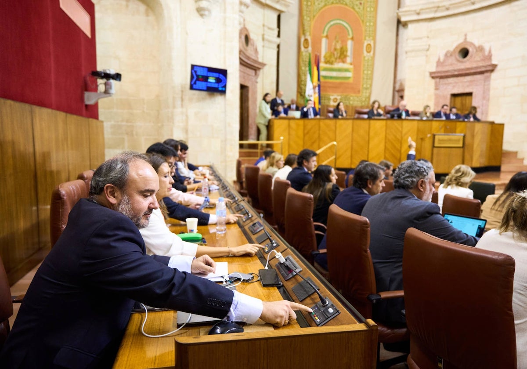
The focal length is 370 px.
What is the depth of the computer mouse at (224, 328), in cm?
113.2
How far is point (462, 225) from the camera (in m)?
2.45
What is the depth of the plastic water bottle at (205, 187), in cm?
406.4
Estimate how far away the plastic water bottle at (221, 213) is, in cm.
253.3
